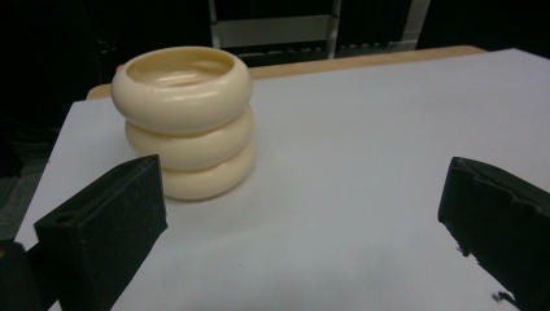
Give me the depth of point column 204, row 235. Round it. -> 21 cm.
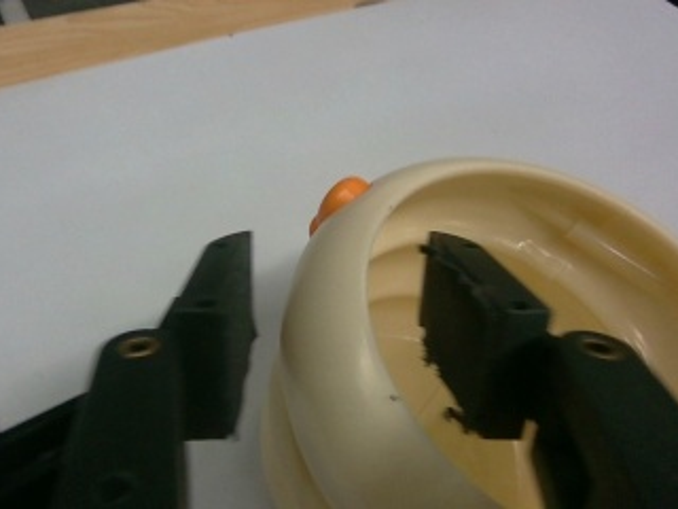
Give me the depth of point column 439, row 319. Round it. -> 10 cm.
